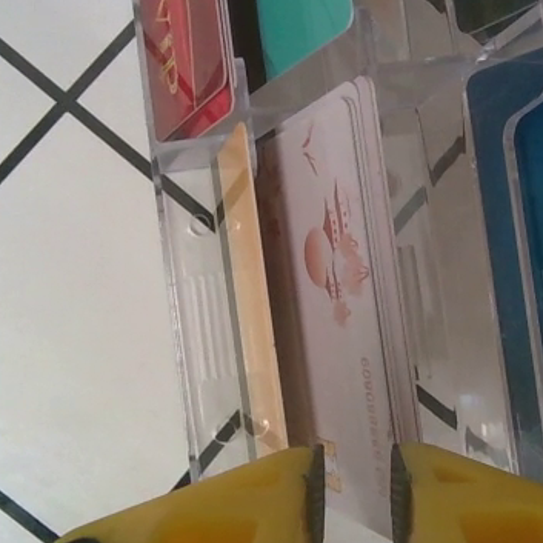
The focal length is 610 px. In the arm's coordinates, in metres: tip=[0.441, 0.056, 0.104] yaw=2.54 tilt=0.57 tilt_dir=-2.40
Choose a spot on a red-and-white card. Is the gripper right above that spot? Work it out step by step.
Red-and-white card: at (179, 19)
Spot straight below the gripper: (338, 443)
Gap right in the image ≈ -0.035 m
Gap up in the image ≈ 0.101 m
Image right, in the arm's axes = (cos(yaw), sin(yaw)) = (cos(2.54), sin(2.54)) = (-0.824, 0.566)
Image up, in the arm's axes = (-sin(yaw), cos(yaw)) = (-0.566, -0.824)
Move = gap right * image right + gap up * image up = -0.035 * (-0.824, 0.566) + 0.101 * (-0.566, -0.824) = (-0.028, -0.103) m
Goal = tip + move = (0.441, 0.056) + (-0.028, -0.103) = (0.413, -0.047) m
Length of the move = sqrt((-0.028)^2 + (-0.103)^2) = 0.107 m
Lined up (within 0.02 m)? 0.107 >= 0.02, so no
